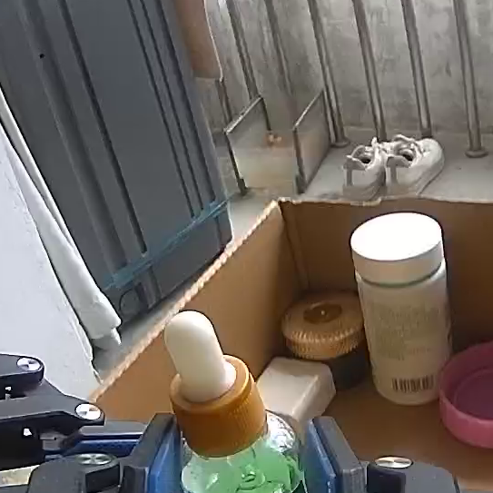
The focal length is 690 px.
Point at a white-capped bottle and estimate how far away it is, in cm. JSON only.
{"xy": [398, 312], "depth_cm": 37.3}
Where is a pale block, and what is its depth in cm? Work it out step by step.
Pixel: (295, 389)
Edges: (264, 369), (328, 405)
Size in pixels = sqrt((328 - 264)^2 + (405 - 369)^2) = 73 px
Real size ≈ 4.7 cm
Depth = focal length * real size / size in pixels = 690 * 4.7 / 73 = 44.4 cm
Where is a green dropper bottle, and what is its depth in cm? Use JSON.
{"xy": [238, 447], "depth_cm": 15.1}
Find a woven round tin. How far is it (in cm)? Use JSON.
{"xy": [320, 324], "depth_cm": 43.2}
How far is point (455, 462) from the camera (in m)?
0.362
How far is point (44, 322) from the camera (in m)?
1.113
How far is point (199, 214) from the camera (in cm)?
147.4
